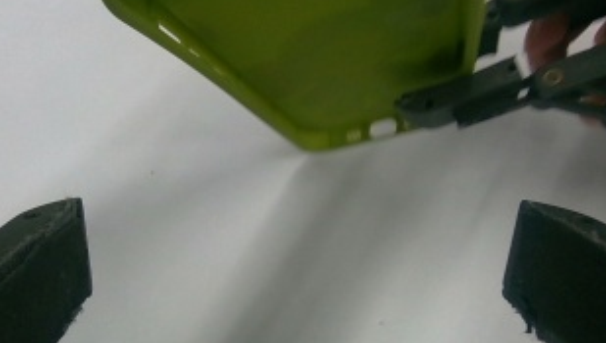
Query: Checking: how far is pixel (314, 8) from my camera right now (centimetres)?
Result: 12.4 centimetres.
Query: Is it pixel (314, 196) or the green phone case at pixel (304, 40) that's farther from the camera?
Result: Pixel (314, 196).
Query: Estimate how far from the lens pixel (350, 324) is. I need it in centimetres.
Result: 18.1 centimetres.
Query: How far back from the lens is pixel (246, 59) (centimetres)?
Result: 14.2 centimetres.
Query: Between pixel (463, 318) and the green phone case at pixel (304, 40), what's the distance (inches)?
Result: 5.4 inches.
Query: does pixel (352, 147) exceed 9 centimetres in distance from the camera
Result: Yep.
